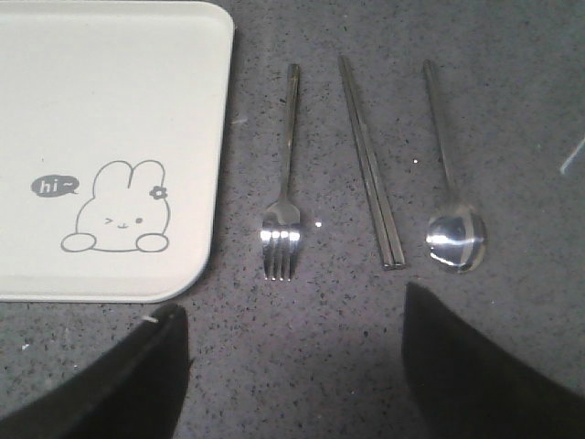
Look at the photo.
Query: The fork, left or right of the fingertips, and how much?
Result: left by 10 millimetres
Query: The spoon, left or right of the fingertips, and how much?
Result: right by 104 millimetres
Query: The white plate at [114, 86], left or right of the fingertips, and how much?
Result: left by 143 millimetres
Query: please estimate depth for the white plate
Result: 356 millimetres
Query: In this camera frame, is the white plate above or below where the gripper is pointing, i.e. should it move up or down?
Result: up
